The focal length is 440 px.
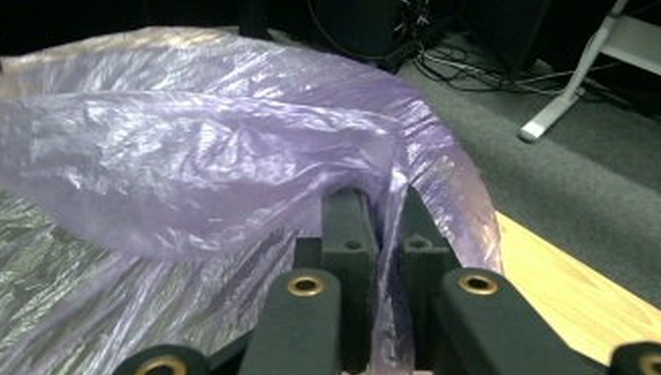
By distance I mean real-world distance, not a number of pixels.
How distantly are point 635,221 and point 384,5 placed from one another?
3.565 feet

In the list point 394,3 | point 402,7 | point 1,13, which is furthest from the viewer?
point 402,7

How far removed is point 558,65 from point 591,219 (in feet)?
2.550

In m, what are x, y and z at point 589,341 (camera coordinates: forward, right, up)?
(0.377, 0.220, -0.131)

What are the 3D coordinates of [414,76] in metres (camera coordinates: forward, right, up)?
(1.863, 0.357, 0.474)

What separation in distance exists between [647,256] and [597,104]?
78.9 cm

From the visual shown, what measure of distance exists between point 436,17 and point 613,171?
968mm

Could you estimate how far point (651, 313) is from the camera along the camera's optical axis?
1.322ft

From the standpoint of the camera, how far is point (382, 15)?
155.0 centimetres

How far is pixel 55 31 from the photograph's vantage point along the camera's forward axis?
1.262m

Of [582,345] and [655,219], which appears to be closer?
[582,345]

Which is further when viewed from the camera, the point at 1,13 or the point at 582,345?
the point at 1,13

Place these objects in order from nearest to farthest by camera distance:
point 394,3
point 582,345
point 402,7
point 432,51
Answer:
point 582,345, point 394,3, point 402,7, point 432,51

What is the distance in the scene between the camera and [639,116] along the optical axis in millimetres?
1805

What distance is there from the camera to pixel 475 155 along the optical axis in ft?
5.095

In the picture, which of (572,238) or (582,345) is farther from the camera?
(572,238)

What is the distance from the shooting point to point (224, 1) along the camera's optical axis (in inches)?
63.61

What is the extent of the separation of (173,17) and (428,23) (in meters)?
1.068

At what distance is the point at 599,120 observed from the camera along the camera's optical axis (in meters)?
1.758

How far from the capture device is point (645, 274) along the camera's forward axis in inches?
49.64

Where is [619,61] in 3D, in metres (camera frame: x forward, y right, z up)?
(1.766, 1.167, 0.509)

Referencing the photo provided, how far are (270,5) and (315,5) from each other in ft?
0.569

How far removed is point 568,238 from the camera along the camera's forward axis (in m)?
1.330
